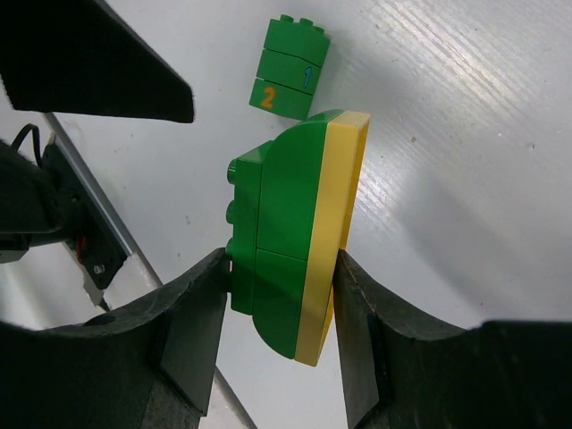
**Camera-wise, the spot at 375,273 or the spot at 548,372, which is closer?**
The spot at 548,372

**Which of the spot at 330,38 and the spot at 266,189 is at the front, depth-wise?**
The spot at 266,189

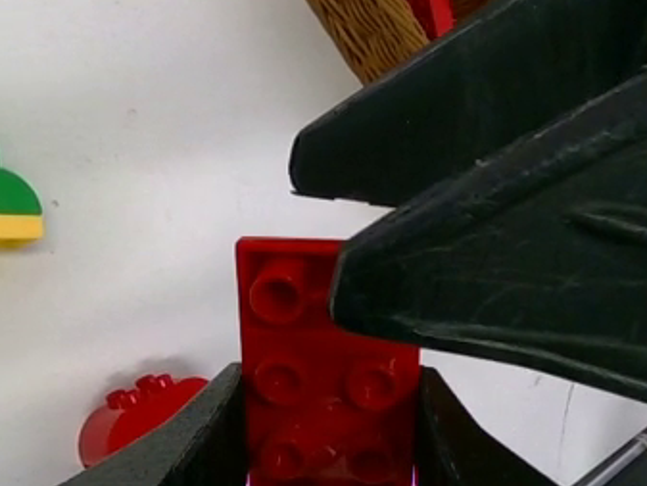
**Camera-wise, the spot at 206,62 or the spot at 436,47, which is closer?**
The spot at 436,47

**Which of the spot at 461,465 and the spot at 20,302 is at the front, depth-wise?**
The spot at 461,465

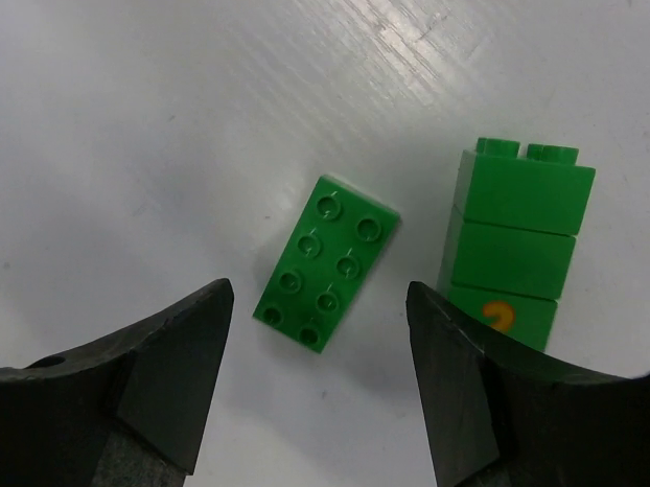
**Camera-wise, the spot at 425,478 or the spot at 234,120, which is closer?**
The spot at 234,120

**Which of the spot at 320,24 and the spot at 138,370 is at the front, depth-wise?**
The spot at 138,370

